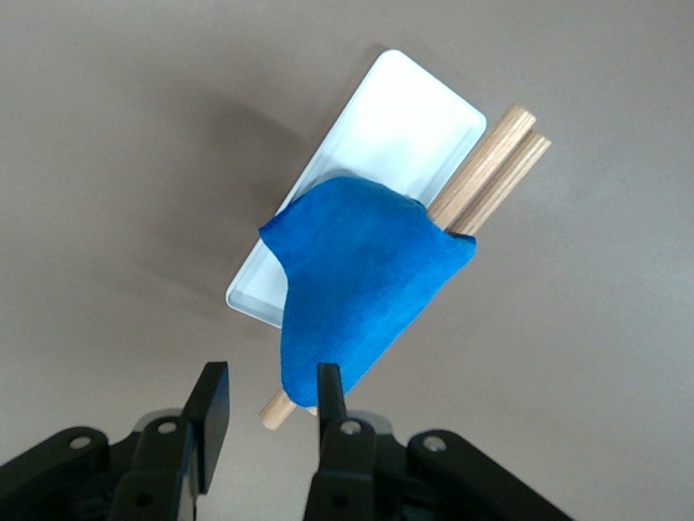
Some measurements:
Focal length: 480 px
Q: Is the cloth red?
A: No, the cloth is blue.
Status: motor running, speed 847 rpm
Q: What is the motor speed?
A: The motor speed is 847 rpm.
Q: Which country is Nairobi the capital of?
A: Nairobi is the capital of Kenya.
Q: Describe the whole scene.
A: A white rectangular tray lies at an angle on a plain greyish surface, with two wooden sticks beside it. A bright blue cloth is draped over the sticks and part of the tray. Two black gripper fingers reach in from the bottom of the view.
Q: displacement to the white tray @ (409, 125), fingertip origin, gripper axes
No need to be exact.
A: Right by 9 cm, then up by 12 cm, then forward by 22 cm.
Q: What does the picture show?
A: A robot gripper is above a blue cloth lying over wooden sticks and a white tray.
